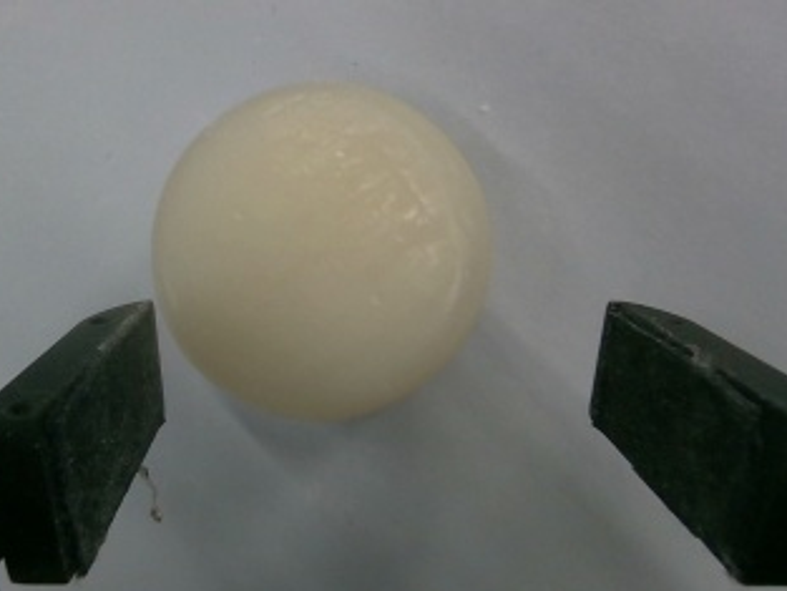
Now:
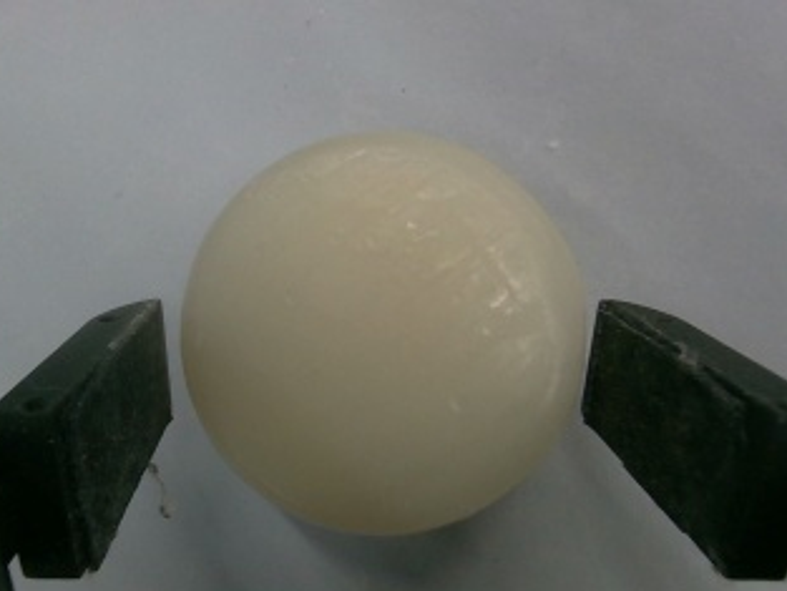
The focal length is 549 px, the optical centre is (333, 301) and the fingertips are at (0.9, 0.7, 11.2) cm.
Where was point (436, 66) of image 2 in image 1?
[383, 43]
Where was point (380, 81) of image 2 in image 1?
[335, 56]
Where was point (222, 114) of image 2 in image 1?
[198, 87]
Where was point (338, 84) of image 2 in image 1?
[298, 59]
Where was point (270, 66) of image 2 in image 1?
[240, 45]
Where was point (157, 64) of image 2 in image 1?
[143, 44]
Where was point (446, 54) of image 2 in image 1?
[392, 32]
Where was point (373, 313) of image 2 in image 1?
[307, 225]
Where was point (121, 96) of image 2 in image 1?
[113, 73]
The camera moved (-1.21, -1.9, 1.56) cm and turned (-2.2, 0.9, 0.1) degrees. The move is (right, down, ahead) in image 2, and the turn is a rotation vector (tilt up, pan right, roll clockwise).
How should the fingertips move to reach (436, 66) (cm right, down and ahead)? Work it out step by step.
Match in image 1: (383, 43)
Lens distortion: small
Without the rotation = (383, 43) rotated by (2.2, -0.9, -0.1) degrees = (375, 17)
Shift in x = 375 − 436 = -61 px
Pixels from centre = 375 − 333 = 42 px
Depth = (focal length × move right − pixels from centre × move ahead) ÷ shift = (549 × (-1.21) − 42 × 1.56) ÷ (-61) = (-664.29 − 65.52) ÷ (-61) = -729.81 ÷ (-61) = 12.0 cm
Right of the camera = (x − centre x) × depth ÷ focal length = (436 − 333) × 12.0 ÷ 549 = 2.3 cm
Down from the camera = (y − centre y) × depth ÷ focal length = (66 − 301) × 12.0 ÷ 549 = -5.1 cm
Offset = (right, down, depth) − fingertips = (2.3, -5.1, 12.0) − (0.9, 0.7, 11.2) = (1.4, -5.8, 0.8) cm
Between the fingers? no
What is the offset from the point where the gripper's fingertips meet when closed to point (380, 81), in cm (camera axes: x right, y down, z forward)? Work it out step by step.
Match in image 1: (335, 56)
Lens distortion: small
Without the rotation = (335, 56) rotated by (2.2, -0.9, -0.1) degrees = (326, 30)
Shift in x = 326 − 380 = -54 px
Pixels from centre = 326 − 333 = -7 px
Depth = (focal length × move right − pixels from centre × move ahead) ÷ shift = (549 × (-1.21) − (-7) × 1.56) ÷ (-54) = (-664.29 − (-10.92)) ÷ (-54) = -653.37 ÷ (-54) = 12.1 cm
Right of the camera = (x − centre x) × depth ÷ focal length = (380 − 333) × 12.1 ÷ 549 = 1.0 cm
Down from the camera = (y − centre y) × depth ÷ focal length = (81 − 301) × 12.1 ÷ 549 = -4.8 cm
Offset = (right, down, depth) − fingertips = (1.0, -4.8, 12.1) − (0.9, 0.7, 11.2) = (0.1, -5.5, 0.9) cm
Between the fingers? no
